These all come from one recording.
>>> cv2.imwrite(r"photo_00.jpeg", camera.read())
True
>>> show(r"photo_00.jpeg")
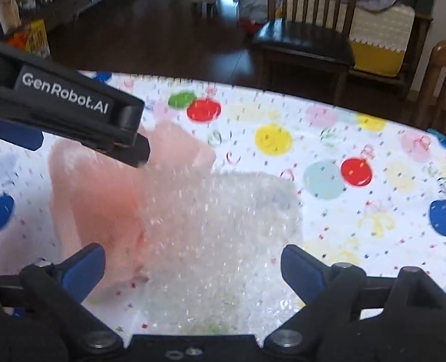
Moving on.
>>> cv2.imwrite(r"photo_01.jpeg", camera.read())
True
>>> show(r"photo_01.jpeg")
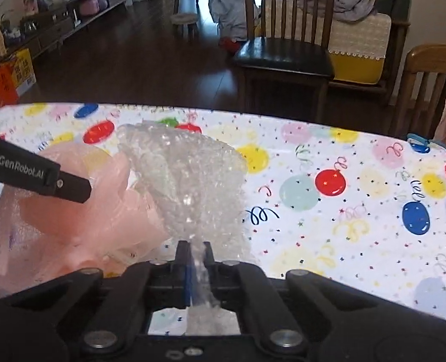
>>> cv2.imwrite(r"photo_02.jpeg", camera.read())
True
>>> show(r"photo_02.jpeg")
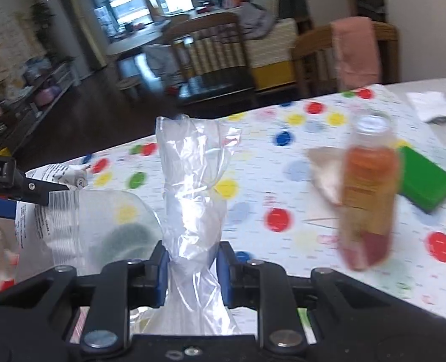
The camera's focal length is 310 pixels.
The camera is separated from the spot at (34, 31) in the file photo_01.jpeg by 2.2 m.
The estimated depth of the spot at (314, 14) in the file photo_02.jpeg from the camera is 1.8 m.
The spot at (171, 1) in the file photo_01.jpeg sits 3.7 m from the camera.
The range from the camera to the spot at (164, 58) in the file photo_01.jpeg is 2.3 m.
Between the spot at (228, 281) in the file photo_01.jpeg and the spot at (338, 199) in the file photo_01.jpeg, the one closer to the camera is the spot at (228, 281) in the file photo_01.jpeg.
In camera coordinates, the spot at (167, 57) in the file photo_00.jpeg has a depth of 2.0 m.
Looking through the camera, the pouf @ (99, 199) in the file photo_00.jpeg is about 0.2 m away.
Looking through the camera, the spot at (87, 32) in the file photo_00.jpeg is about 2.4 m away.
